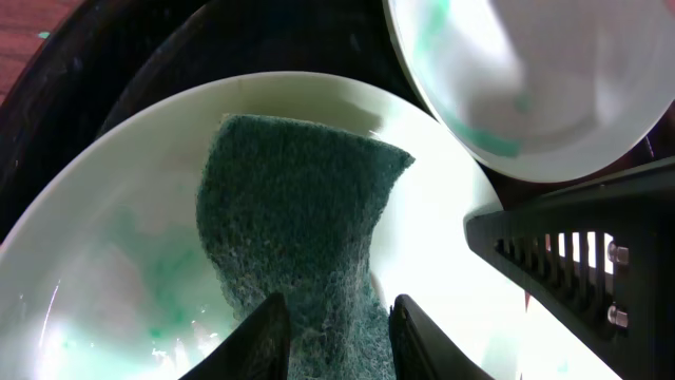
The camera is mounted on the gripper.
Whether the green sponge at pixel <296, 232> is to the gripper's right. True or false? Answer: false
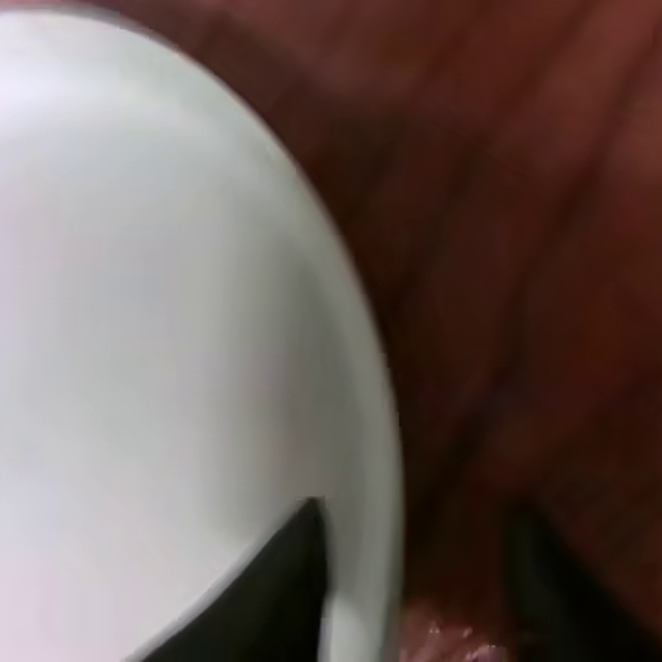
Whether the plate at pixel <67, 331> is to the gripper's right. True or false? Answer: false
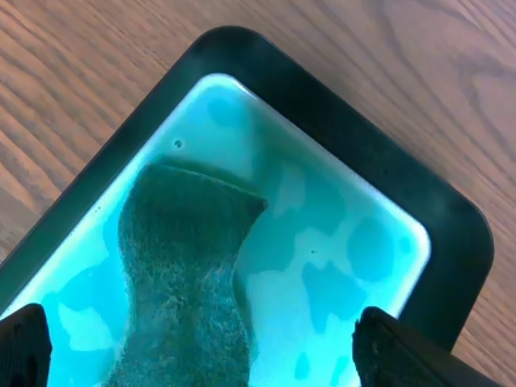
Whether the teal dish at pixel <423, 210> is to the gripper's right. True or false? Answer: true
